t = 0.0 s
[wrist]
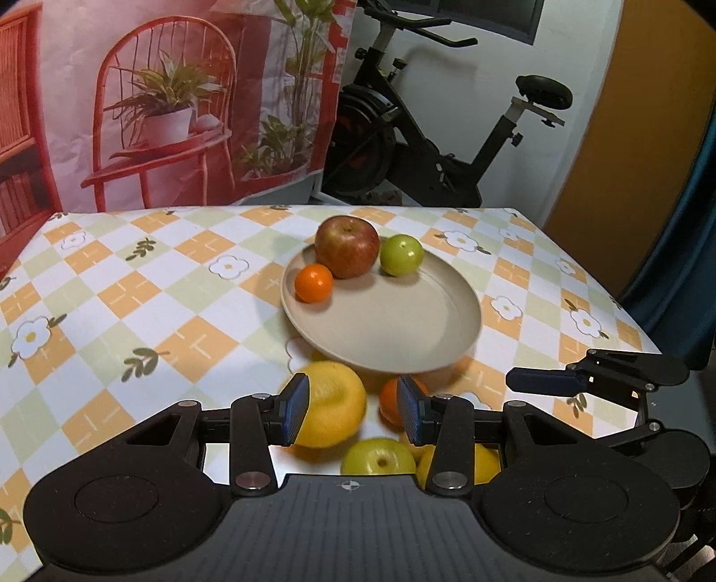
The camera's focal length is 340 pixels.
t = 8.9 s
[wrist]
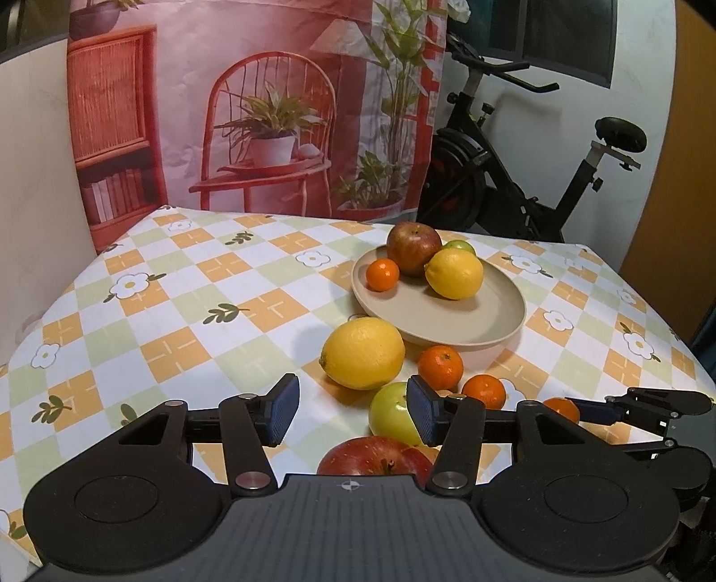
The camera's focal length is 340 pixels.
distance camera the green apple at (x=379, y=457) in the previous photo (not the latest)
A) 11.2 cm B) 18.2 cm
B
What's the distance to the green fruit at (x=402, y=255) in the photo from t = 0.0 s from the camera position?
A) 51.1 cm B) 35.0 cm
B
